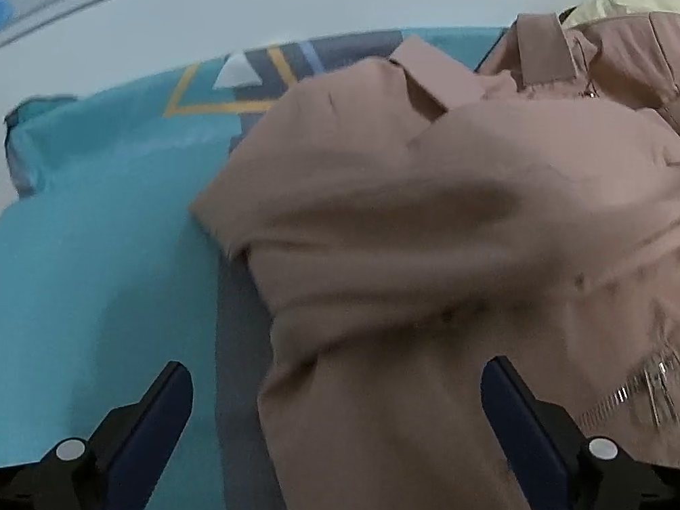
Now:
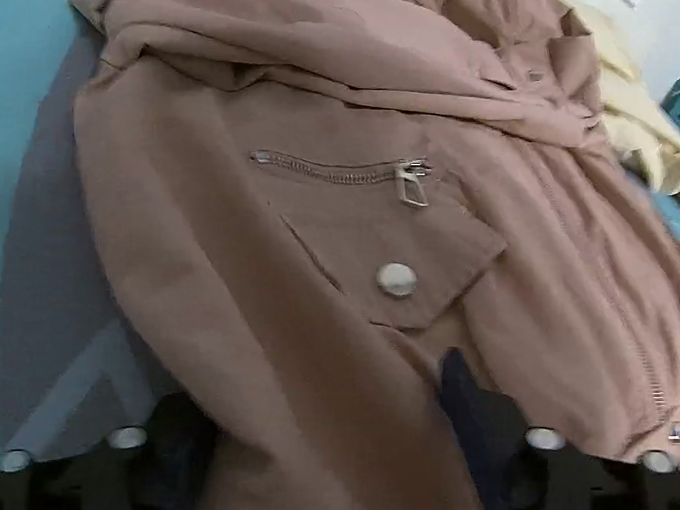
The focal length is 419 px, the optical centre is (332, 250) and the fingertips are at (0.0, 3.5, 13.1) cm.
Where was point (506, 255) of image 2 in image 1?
out of view
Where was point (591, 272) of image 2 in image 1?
out of view
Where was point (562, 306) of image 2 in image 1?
out of view
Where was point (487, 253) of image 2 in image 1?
out of view
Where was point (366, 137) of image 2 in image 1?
[606, 349]
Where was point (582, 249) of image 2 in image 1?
out of view
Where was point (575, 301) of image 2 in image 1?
out of view
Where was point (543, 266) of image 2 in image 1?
out of view
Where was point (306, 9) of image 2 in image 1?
[495, 191]
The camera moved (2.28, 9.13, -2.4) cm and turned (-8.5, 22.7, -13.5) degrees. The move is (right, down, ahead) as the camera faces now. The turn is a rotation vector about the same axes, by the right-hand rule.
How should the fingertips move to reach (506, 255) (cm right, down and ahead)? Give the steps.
Same point in image 1: out of view, so can't triangulate
Depth by eye ≈ 17.9 cm
Right of the camera ≈ 7.9 cm
Down from the camera ≈ 0.3 cm
From the fingertips = (right, down, depth) - fingertips = (7.9, 0.3, 17.9) - (0.0, 3.5, 13.1) = (7.9, -3.2, 4.8) cm
Between the fingers? no
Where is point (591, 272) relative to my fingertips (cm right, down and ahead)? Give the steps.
Same point in image 1: out of view, so can't triangulate
Depth by eye ≈ 20.4 cm
Right of the camera ≈ 14.6 cm
Down from the camera ≈ 1.3 cm
From the fingertips = (right, down, depth) - fingertips = (14.6, 1.3, 20.4) - (0.0, 3.5, 13.1) = (14.6, -2.2, 7.3) cm
Between the fingers? no
